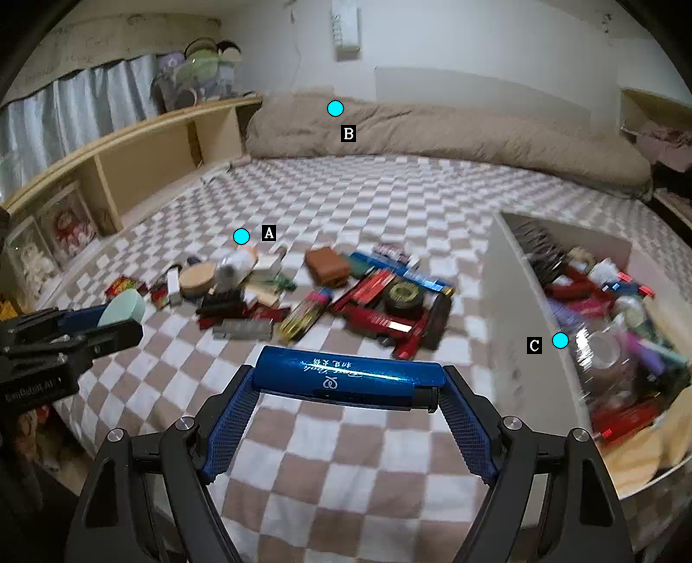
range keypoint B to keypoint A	78.2 centimeters
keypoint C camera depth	11.9 centimeters
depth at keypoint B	90.2 centimeters
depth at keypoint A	50.9 centimeters
